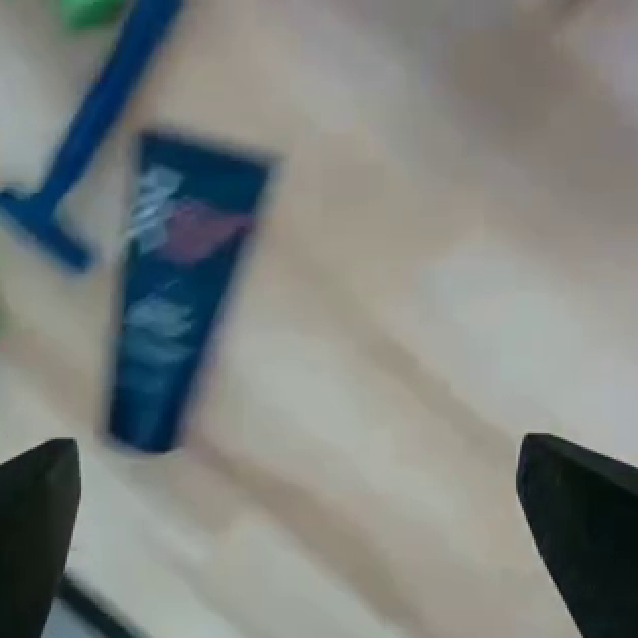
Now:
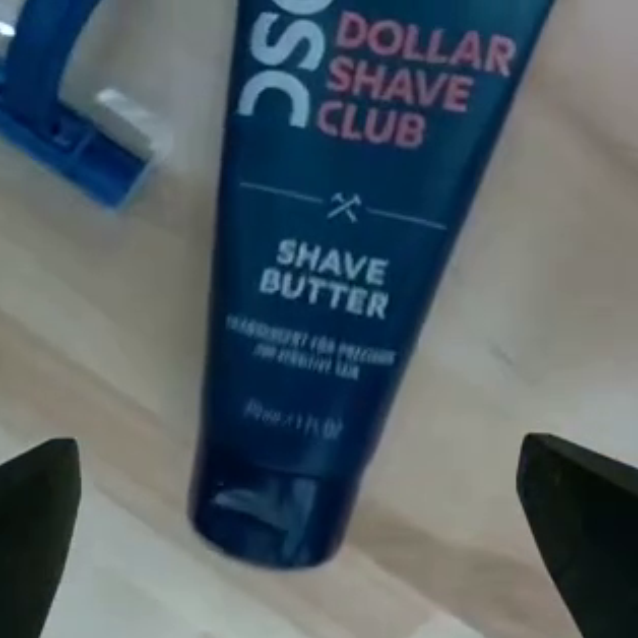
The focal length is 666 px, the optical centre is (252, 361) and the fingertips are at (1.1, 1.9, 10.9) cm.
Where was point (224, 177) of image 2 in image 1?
[128, 261]
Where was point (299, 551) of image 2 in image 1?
[154, 445]
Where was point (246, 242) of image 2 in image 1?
[133, 295]
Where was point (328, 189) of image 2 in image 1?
[167, 274]
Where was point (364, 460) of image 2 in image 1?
[184, 401]
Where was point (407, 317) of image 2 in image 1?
[200, 332]
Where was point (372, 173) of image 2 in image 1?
[186, 268]
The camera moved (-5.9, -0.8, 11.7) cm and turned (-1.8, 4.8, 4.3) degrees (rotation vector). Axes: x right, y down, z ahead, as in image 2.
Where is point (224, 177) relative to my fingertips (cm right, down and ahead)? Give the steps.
Match in image 1: (128, 261)
Lens distortion: small
Corrected for the turn = (128, 261) rotated by (1.8, -4.8, -4.3) degrees = (60, 249)
Shift in x = 60 - 224 = -164 px
Pixels from centre = 60 - 252 = -192 px
Depth = (focal length · move right - pixels from centre · move ahead) / shift = (666 · (-5.9) - (-192) · 11.7) / (-164) = (-3929.4 - (-2246.4)) / (-164) = -1683 / (-164) = 10.3 cm
Right of the camera = (x - centre x) · depth / focal length = (224 - 252) · 10.3 / 666 = -0.4 cm
Down from the camera = (y - centre y) · depth / focal length = (177 - 361) · 10.3 / 666 = -2.8 cm
Offset = (right, down, depth) - fingertips = (-0.4, -2.8, 10.3) - (1.1, 1.9, 10.9) = (-1.5, -4.7, -0.6) cm
Between the fingers? no
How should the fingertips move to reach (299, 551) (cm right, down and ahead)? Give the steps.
Match in image 1: (154, 445)
Lens distortion: small
Corrected for the turn = (154, 445) rotated by (1.8, -4.8, -4.3) degrees = (103, 434)
Shift in x = 103 - 299 = -196 px
Pixels from centre = 103 - 252 = -149 px
Depth = (focal length · move right - pixels from centre · move ahead) / shift = (666 · (-5.9) - (-149) · 11.7) / (-196) = (-3929.4 - (-1743.3)) / (-196) = -2186.1 / (-196) = 11.2 cm
Right of the camera = (x - centre x) · depth / focal length = (299 - 252) · 11.2 / 666 = 0.8 cm
Down from the camera = (y - centre y) · depth / focal length = (551 - 361) · 11.2 / 666 = 3.2 cm
Offset = (right, down, depth) - fingertips = (0.8, 3.2, 11.2) - (1.1, 1.9, 10.9) = (-0.3, 1.3, 0.3) cm
Between the fingers? maybe
